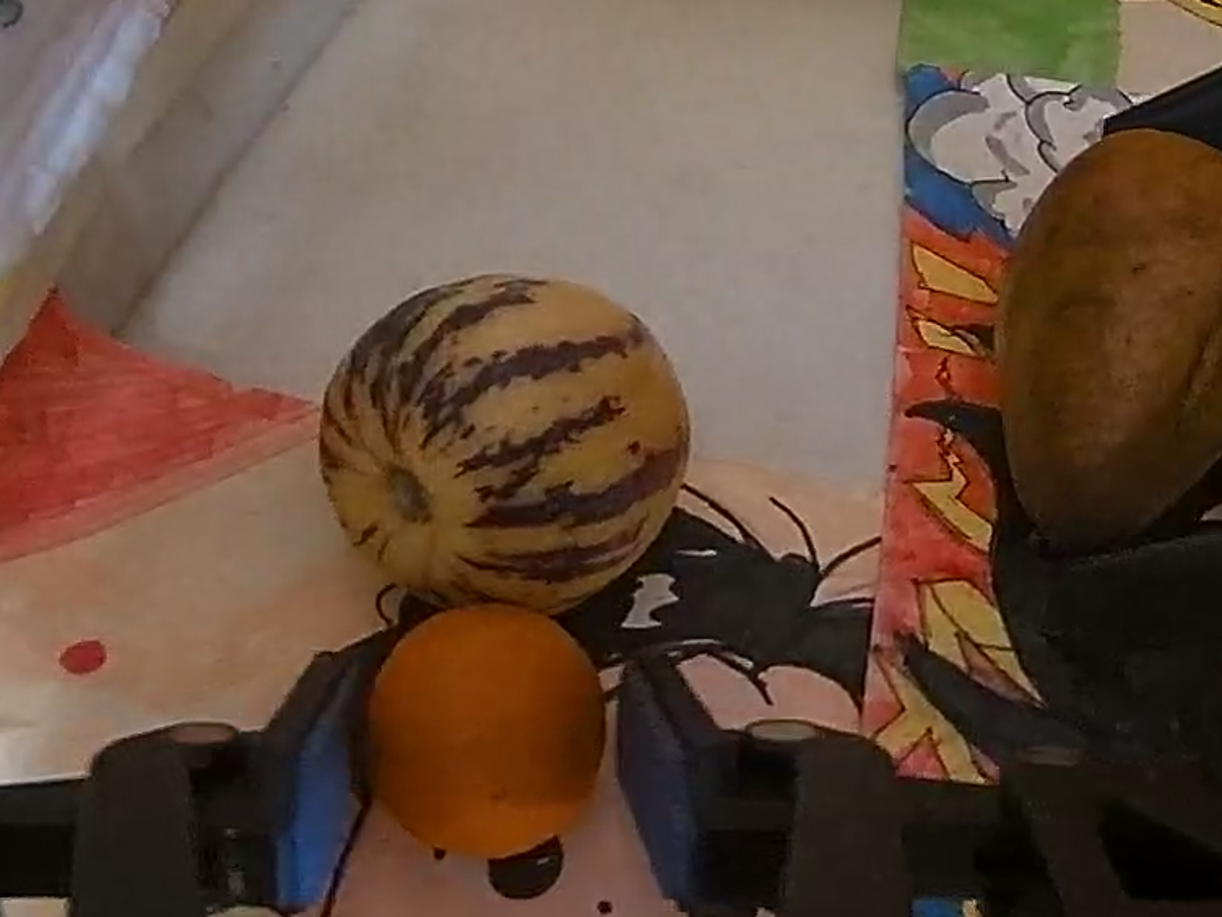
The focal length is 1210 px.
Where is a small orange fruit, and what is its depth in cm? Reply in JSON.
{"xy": [485, 729], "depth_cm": 14.1}
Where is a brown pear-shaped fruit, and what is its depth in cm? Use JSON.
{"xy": [1139, 335], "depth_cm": 16.0}
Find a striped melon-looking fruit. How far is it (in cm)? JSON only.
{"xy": [501, 444], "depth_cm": 14.8}
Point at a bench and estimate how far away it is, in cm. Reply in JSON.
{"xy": [611, 124], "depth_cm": 26.4}
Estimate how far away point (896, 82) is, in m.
0.268
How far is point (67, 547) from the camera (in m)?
0.191
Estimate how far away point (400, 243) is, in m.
0.242
